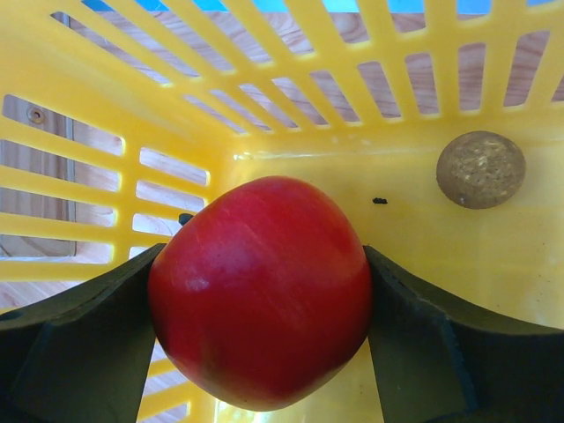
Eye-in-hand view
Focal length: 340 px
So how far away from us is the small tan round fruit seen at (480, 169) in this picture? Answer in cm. About 11.8 cm
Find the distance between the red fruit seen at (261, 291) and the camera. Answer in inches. About 3.6 in
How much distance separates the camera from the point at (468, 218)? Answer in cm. About 13.4 cm
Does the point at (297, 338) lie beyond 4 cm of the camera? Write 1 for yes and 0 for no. 1
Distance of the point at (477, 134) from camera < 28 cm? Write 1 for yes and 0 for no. 1
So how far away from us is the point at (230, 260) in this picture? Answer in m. About 0.093 m
